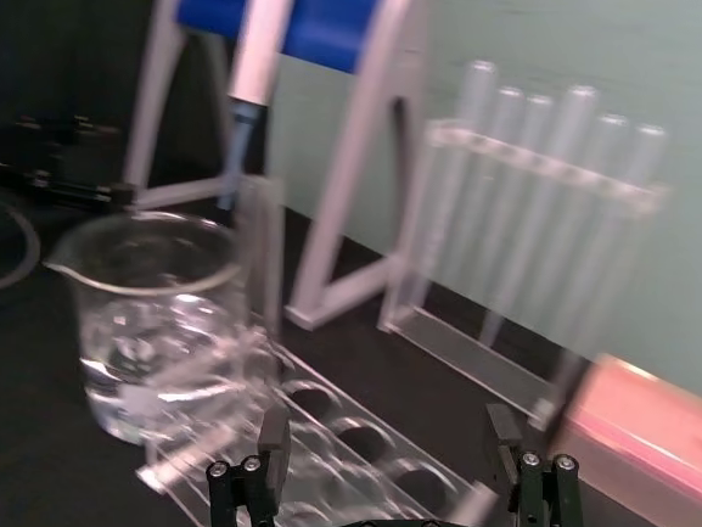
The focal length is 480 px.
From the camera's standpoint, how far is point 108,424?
0.280 m

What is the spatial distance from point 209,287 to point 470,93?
22.9 centimetres

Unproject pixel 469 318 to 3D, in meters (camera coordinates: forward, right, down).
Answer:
(0.468, 0.115, 0.054)

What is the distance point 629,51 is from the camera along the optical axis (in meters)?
0.602

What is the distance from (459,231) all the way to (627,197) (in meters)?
0.532

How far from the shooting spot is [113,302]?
232 mm

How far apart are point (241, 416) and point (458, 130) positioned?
0.250m

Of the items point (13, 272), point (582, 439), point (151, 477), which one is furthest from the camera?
point (13, 272)

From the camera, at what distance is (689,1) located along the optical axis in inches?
21.80

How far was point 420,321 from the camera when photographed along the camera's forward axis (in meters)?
0.441

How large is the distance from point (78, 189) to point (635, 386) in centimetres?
44.2

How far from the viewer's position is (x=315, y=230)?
397mm

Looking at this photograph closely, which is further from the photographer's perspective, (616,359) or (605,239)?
(616,359)

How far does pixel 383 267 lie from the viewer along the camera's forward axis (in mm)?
507

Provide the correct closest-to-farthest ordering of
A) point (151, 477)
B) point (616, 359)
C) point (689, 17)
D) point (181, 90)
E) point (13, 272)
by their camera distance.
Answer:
point (151, 477), point (616, 359), point (13, 272), point (689, 17), point (181, 90)

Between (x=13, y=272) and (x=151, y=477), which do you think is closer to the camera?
(x=151, y=477)

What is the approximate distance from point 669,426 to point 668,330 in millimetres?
442

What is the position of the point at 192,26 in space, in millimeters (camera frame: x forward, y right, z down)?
(482, -159, -239)

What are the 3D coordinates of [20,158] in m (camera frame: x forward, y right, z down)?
(0.359, -0.249, -0.079)

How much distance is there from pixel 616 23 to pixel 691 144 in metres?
0.179

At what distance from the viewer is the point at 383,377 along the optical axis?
15.05 inches

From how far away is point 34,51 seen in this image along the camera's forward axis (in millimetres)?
667

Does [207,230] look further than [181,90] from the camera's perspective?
No
